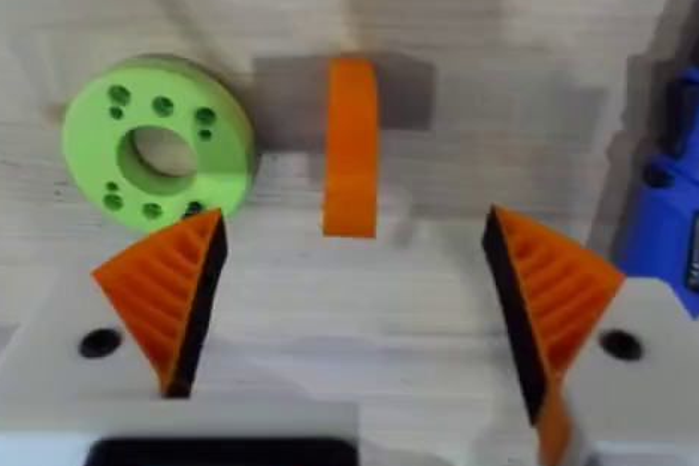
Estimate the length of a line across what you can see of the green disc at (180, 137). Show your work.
Real span ≈ 8.9 cm
Edges: (66, 160), (248, 124)
Span in pixels = √((248 - 66)² + (160 - 124)²) = 186 px
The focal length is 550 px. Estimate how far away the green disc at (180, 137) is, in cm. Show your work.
Distance = focal length · real span / span in pixels = 550 · 8.9 / 186 = 26.3 cm
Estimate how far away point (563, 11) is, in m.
0.24
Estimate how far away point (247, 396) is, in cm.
37.7
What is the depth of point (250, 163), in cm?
26.2
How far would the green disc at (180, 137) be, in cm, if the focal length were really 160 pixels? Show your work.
Distance = focal length · real span / span in pixels = 160 · 8.9 / 186 = 7.7 cm
